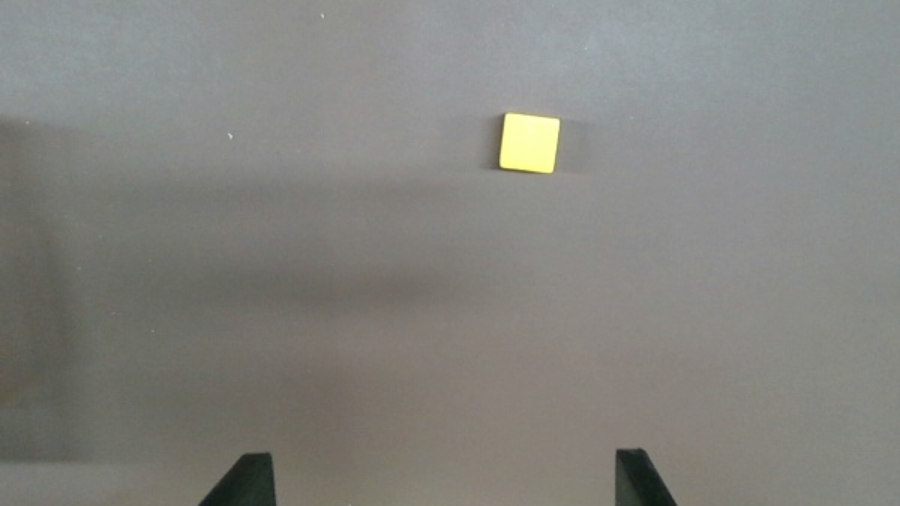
Measured only along the gripper's pointing direction, how far away from the fingertips is the block near [528, 143]?
Roughly 384 mm.

is the block near [528, 143] on the gripper's right side
Yep.

